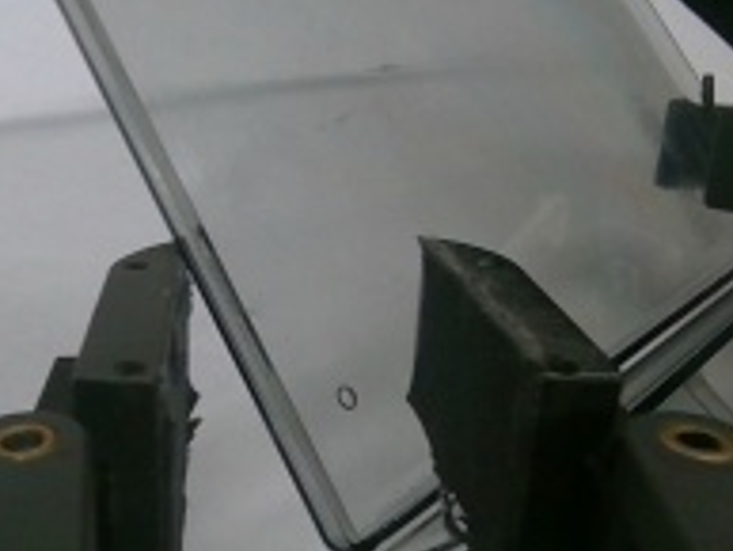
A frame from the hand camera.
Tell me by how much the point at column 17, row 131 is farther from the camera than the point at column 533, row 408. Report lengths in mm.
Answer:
86
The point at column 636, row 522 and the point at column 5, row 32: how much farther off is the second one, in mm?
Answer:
109
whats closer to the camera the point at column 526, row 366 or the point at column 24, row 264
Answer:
point at column 526, row 366
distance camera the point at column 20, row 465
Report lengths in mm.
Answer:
63
